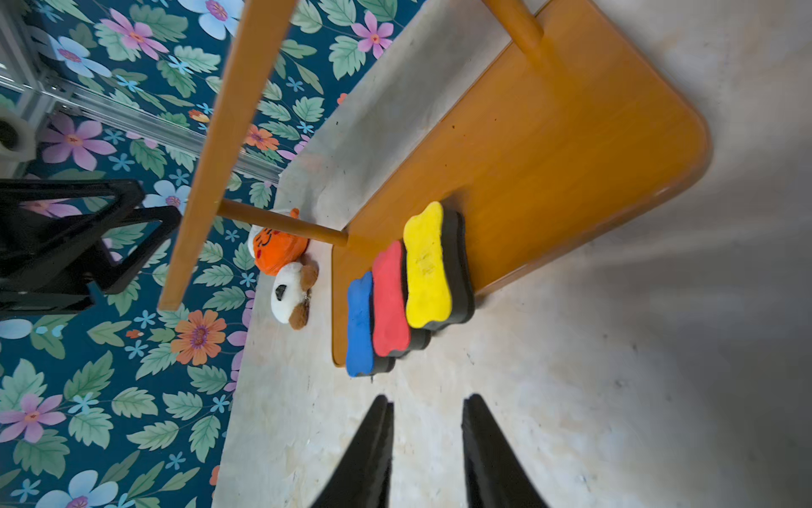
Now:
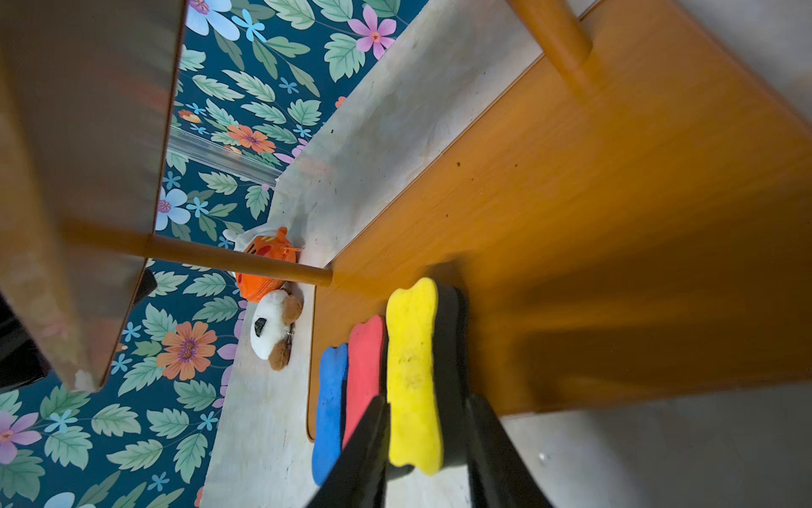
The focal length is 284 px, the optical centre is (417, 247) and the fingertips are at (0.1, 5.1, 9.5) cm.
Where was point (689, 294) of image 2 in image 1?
[598, 172]
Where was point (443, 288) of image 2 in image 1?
[446, 208]
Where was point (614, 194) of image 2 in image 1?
[557, 124]
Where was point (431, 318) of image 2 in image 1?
[439, 224]
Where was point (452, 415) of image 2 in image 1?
[456, 284]
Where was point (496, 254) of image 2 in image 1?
[482, 182]
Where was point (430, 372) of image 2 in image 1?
[440, 259]
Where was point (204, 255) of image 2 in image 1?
[254, 215]
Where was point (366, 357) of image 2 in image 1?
[388, 272]
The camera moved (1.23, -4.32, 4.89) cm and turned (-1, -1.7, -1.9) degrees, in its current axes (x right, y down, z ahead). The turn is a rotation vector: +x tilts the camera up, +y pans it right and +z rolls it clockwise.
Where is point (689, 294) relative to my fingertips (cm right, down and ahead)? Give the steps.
Match in image 1: (598, 172)
Lens distortion: small, but non-square pixels can throw off triangulation
Depth ≈ 7.8 cm
Right of the camera = (x - centre x) · depth / focal length = (689 - 417) · 7.8 / 284 = 7.5 cm
Down from the camera = (y - centre y) · depth / focal length = (294 - 247) · 7.8 / 284 = 1.3 cm
From the fingertips = (right, down, depth) - fingertips = (7.5, 1.3, 7.8) - (0.1, 5.1, 9.5) = (7.4, -3.8, -1.7) cm
Between the fingers? no
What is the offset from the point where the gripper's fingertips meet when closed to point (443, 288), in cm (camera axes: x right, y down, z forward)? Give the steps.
Match in image 1: (446, 208)
Lens distortion: small
With the camera's turn undone = (446, 208) rotated by (1, 1.7, 1.9) degrees = (456, 204)
Shift in y = 204 - 288 = -84 px
Pixels from centre = 204 - 247 = -43 px
Depth = (focal length · move down - pixels from centre · move ahead) / shift = (284 · (-4.32) - (-43) · 4.89) / (-84) = (-1226.88 - (-210.27)) / (-84) = -1016.61 / (-84) = 12.1 cm
Right of the camera = (x - centre x) · depth / focal length = (443 - 417) · 12.1 / 284 = 1.1 cm
Down from the camera = (y - centre y) · depth / focal length = (288 - 247) · 12.1 / 284 = 1.7 cm
From the fingertips = (right, down, depth) - fingertips = (1.1, 1.7, 12.1) - (0.1, 5.1, 9.5) = (1.0, -3.4, 2.6) cm
Between the fingers? no
